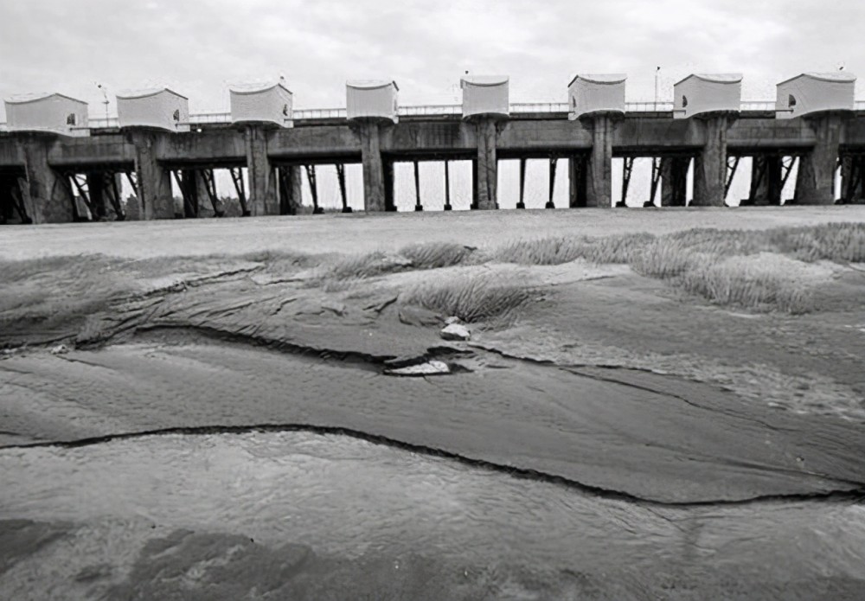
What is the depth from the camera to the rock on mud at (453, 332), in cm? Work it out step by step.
Edge pixels: (440, 331), (470, 333)
Real size across the view ~ 28.9 cm
Size in the image = sqrt((470 - 440)**2 + (333 - 331)**2) = 30 px
Focal length ~ 610 px
Depth = focal length * real size / size in the image = 610 * 28.9 / 30 = 587.6 cm
